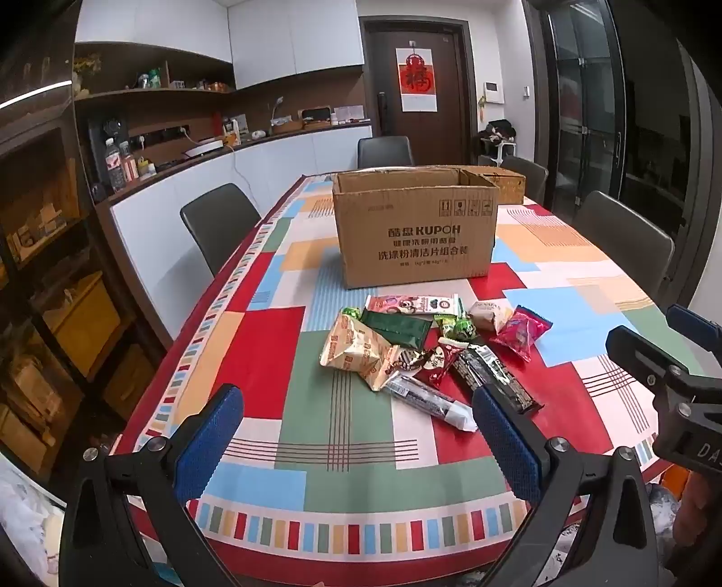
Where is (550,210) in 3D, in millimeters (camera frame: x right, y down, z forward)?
(1501, -757, 1696)

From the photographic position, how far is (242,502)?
0.187m

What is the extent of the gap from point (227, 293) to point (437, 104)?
259.8 centimetres

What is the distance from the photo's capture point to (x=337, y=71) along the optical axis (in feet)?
5.287

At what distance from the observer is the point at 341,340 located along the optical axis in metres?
0.279

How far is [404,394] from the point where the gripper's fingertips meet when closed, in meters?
0.142

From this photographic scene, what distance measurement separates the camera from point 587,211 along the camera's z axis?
1.922 feet

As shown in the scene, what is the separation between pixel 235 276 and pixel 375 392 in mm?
370

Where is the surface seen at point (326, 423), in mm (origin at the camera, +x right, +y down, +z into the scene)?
(-31, 112, 253)

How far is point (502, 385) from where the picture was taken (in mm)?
242

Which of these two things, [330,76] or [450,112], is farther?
[450,112]

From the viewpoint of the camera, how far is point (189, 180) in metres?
1.039

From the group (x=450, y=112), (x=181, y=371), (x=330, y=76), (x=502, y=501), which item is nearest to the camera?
(x=502, y=501)

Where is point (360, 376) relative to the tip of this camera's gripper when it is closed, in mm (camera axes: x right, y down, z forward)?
(3, 39, 163)

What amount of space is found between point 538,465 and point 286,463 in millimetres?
224

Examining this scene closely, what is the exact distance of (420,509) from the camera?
176 millimetres

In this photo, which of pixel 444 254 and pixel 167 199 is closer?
pixel 444 254

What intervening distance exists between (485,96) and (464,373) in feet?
8.713

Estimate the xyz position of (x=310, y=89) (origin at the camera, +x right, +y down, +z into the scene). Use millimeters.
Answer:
(-399, -1828, 1781)

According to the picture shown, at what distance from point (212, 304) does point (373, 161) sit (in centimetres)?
163.6

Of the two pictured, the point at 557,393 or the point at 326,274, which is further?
the point at 326,274

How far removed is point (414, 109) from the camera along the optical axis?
6.690ft

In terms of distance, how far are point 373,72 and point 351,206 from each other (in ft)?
8.119

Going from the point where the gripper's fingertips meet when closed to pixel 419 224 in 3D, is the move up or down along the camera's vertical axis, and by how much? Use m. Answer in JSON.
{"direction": "up", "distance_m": 0.147}

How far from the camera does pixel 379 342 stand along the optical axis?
11.58 inches

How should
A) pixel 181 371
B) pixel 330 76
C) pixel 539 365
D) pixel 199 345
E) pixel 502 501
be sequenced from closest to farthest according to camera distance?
pixel 502 501 → pixel 539 365 → pixel 181 371 → pixel 199 345 → pixel 330 76

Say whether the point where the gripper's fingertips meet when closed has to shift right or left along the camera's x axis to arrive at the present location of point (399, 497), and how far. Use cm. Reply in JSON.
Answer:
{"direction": "right", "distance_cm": 3.4}
